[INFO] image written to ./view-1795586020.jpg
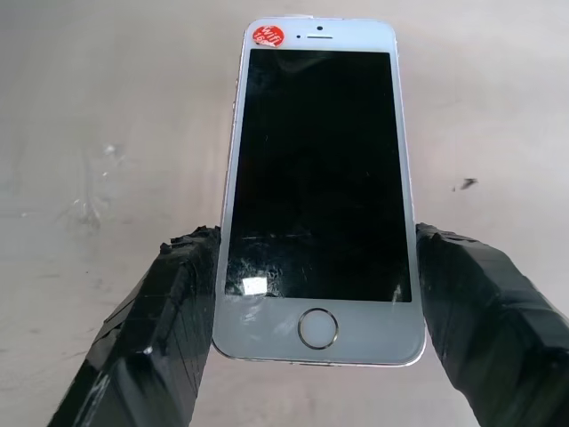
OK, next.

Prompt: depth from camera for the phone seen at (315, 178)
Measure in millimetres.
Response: It's 106 mm away.

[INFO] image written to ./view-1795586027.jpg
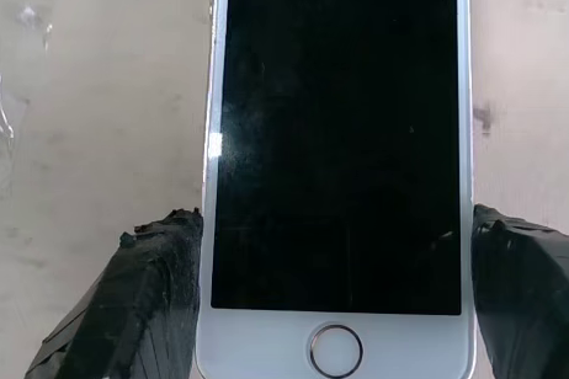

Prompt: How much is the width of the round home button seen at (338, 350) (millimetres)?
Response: I'd estimate 11 mm.

